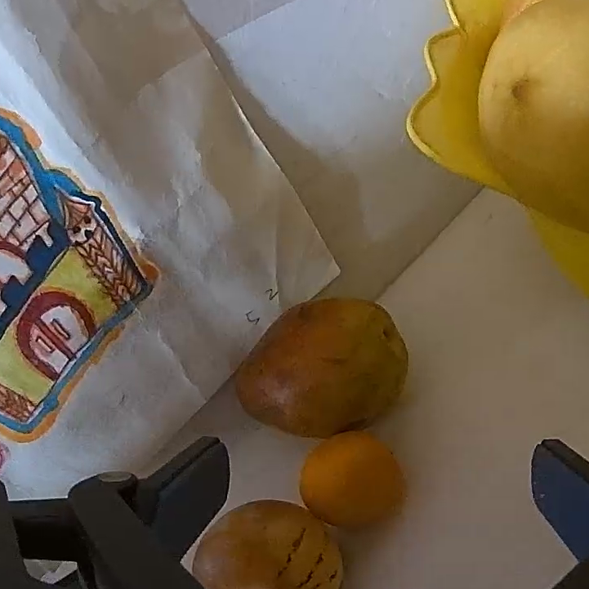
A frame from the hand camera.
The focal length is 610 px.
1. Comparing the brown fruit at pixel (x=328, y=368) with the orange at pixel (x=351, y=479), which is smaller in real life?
The orange
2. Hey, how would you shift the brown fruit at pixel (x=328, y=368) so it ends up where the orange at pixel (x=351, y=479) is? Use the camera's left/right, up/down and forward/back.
Right: 0.3 in; down: 1.4 in; back: 0.3 in
